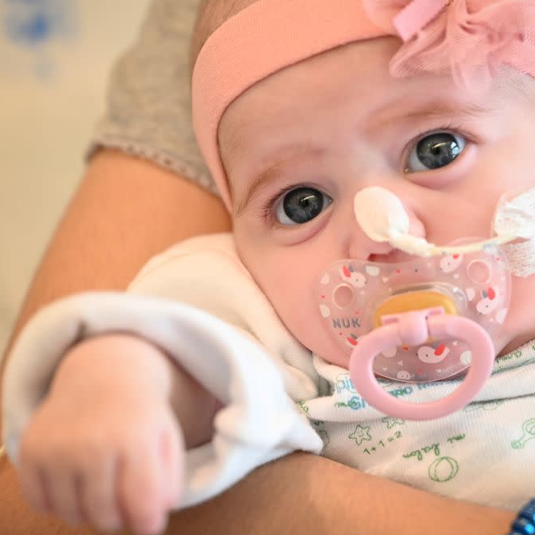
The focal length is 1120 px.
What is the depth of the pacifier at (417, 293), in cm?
28.1
